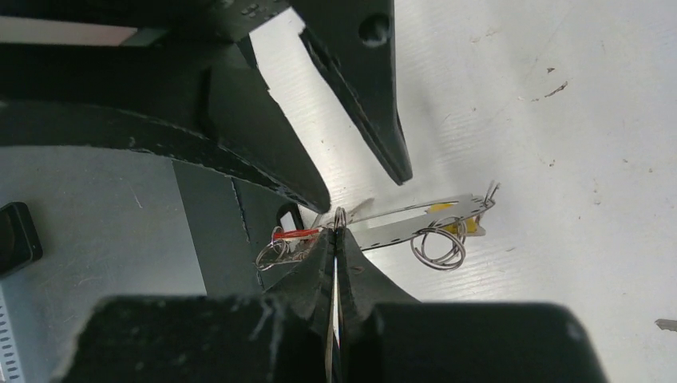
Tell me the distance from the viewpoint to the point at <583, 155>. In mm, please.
255 millimetres

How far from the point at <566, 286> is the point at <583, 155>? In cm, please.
10.0 centimetres

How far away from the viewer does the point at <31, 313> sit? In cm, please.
44.9 centimetres

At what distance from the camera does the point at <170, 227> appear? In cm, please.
37.6 centimetres

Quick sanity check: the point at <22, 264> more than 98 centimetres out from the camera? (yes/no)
No

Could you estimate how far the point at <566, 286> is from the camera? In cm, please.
26.2 centimetres

